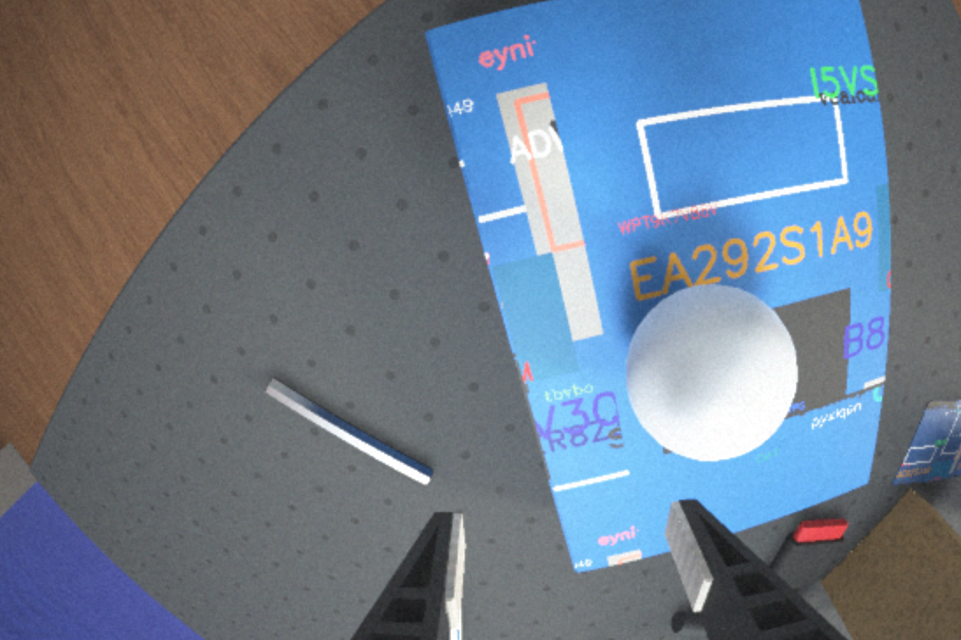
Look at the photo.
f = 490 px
(1) how much do we translate the arm in the plane at right angles to the fingers to target the box seen at (916, 597)
Reply in plain English.
Solution: The offset is 7.8 inches to the right and 5.0 inches down.
(2) From the camera's perspective on the wrist, up or down to point at the plug seen at (688, 623)? Reply in plain English.
Solution: Camera frame says down.
(3) In the robot's wrist image, does the tool tip move up or down to aim at the plug seen at (809, 551)? Reply in plain English.
Solution: Down.
